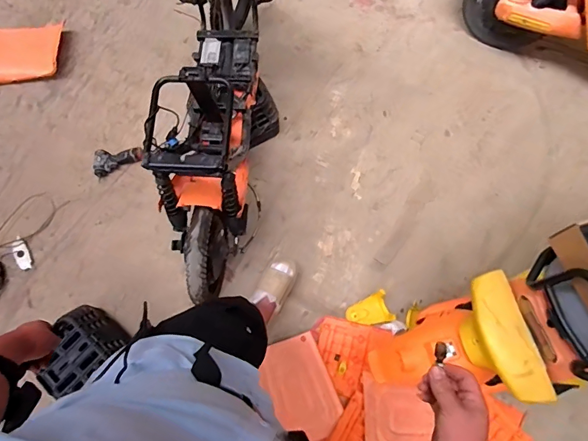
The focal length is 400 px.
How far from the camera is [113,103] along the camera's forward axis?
1.84 meters

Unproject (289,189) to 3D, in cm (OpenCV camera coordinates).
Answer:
(-2.1, -13.4, 172.5)

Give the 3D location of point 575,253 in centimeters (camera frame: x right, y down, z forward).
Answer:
(56.2, 6.7, 84.2)

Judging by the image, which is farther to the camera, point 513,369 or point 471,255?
point 471,255

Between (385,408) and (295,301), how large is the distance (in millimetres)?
487

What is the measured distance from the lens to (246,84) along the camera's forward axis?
1496 mm

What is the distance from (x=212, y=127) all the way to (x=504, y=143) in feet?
4.30

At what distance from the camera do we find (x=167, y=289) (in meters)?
1.69

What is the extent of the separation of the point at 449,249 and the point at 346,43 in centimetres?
113.5

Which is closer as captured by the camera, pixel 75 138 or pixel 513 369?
pixel 513 369

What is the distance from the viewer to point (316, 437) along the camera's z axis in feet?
4.52

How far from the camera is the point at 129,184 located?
1.69 m

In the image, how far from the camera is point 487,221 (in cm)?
170.7

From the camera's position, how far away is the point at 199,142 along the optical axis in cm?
144.4

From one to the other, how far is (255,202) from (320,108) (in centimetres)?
63.5

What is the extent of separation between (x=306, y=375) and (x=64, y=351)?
0.81 m

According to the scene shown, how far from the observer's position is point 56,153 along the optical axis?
1.72 meters

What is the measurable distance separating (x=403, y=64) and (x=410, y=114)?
0.915 ft

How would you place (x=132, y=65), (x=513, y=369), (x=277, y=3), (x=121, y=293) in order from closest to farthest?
(x=513, y=369), (x=121, y=293), (x=132, y=65), (x=277, y=3)

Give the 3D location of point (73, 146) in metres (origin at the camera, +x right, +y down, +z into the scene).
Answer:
(-0.982, -0.328, 1.734)

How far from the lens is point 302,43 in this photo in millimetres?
2030

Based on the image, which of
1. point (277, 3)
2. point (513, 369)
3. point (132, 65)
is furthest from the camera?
point (277, 3)

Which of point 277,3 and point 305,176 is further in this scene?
point 277,3
